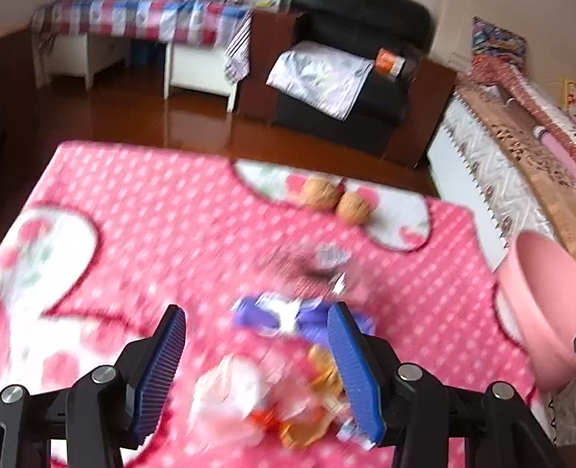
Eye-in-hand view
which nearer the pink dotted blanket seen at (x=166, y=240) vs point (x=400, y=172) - the pink dotted blanket seen at (x=166, y=240)
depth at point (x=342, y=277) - 10 in
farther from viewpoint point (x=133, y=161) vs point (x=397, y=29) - point (x=397, y=29)
